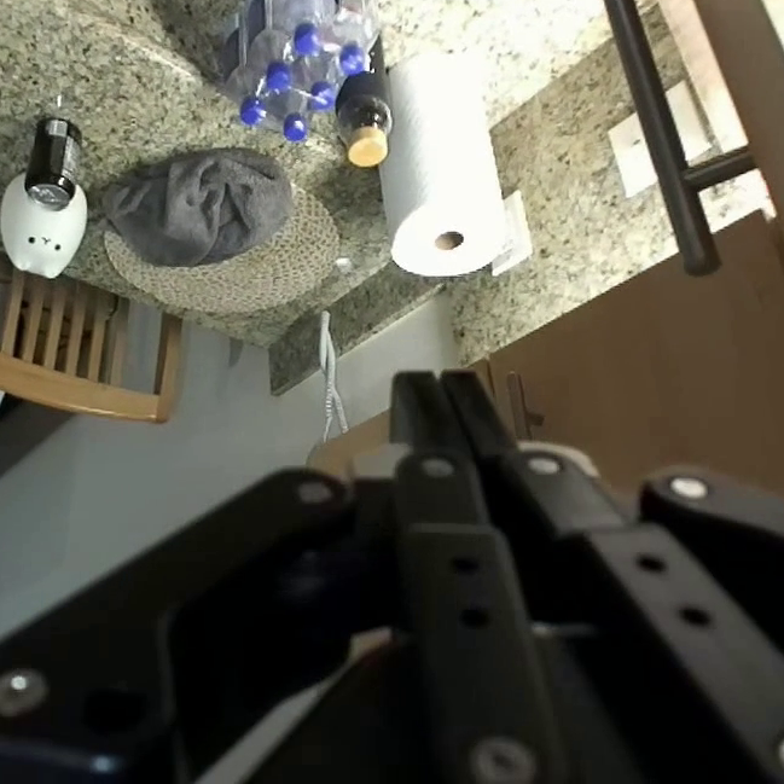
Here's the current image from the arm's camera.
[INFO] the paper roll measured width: 0.156 m.
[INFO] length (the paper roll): 0.314 m.
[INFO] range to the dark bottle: 1.106 m.
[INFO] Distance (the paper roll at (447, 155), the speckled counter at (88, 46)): 0.474 m.
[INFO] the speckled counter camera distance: 1.091 m.
